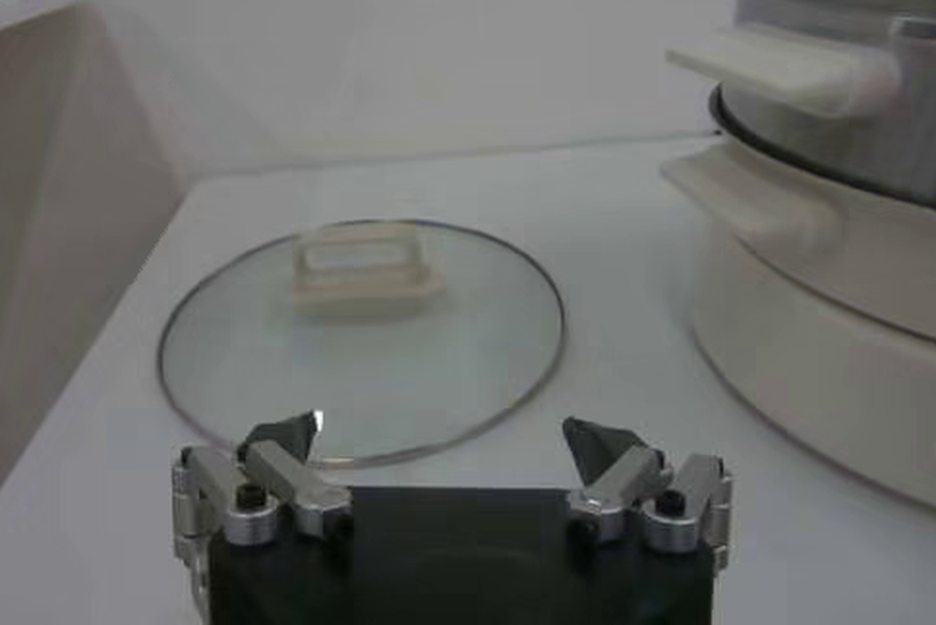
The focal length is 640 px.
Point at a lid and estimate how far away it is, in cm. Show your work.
Position in the image: (383, 324)
Edge pixels: (161, 343), (563, 343)
Span in the image = 563 - 161 = 402 px
True span: about 27.7 cm
Distance = focal length * true span / span in the image = 640 * 27.7 / 402 = 44.1 cm
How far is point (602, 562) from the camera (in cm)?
13.5
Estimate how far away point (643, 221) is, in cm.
54.9
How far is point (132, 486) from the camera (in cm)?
34.1
